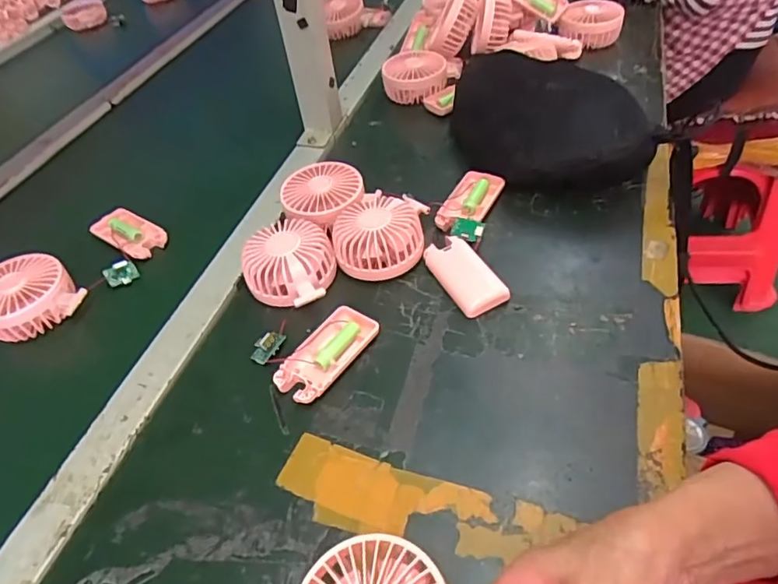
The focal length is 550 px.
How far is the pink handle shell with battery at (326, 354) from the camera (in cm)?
46.4
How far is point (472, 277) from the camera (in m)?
0.50
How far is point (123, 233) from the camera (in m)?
0.60
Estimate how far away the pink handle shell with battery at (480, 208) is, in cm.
58.0
